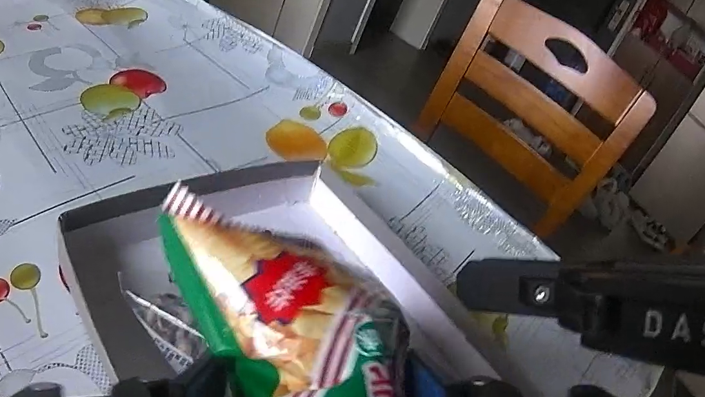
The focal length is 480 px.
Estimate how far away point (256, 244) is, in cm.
13.6
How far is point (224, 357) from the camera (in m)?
0.128
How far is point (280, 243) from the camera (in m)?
0.139
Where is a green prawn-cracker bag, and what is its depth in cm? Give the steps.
Pixel: (314, 337)
Opposite edges: (233, 358), (388, 297)
Apparent span = sqrt((388 - 233)^2 + (358 - 297)^2) = 167 px
Physical span: about 4.6 cm
Depth = focal length * physical span / apparent span = 480 * 4.6 / 167 = 13.2 cm
